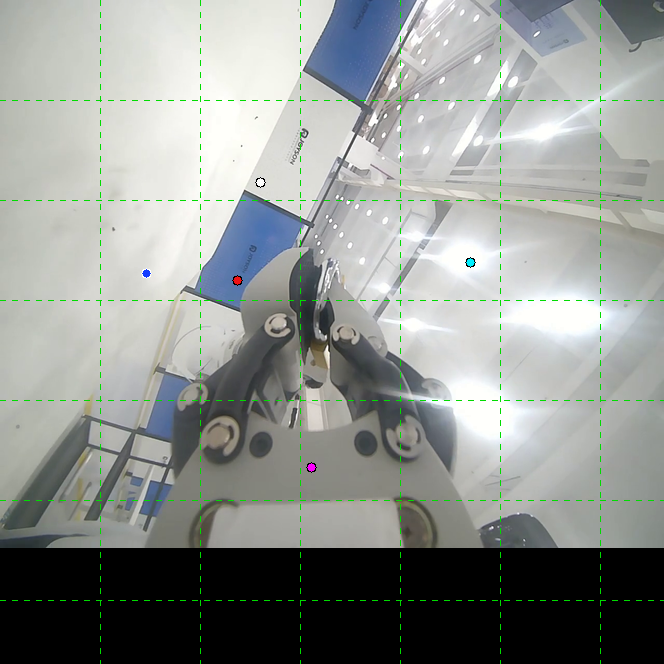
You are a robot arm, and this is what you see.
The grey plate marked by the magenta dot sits 6 cm from the camera.
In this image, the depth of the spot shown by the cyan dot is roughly 401 cm.
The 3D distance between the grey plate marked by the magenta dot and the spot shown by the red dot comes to 340 cm.
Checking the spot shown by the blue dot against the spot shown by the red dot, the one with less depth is the spot shown by the blue dot.
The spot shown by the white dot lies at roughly 283 cm from the camera.
